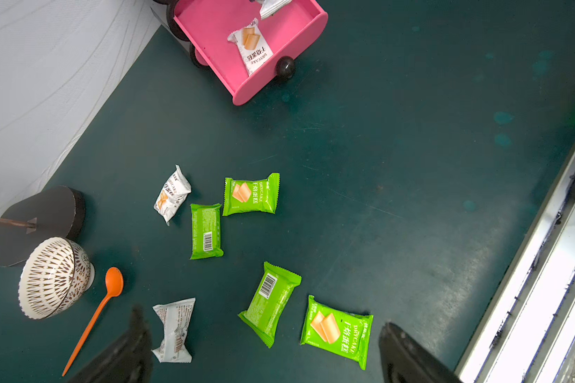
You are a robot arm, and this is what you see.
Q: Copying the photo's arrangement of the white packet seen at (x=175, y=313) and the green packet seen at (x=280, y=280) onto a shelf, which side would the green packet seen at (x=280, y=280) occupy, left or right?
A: right
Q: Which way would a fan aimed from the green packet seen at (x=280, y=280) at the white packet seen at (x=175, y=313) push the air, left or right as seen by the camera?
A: left
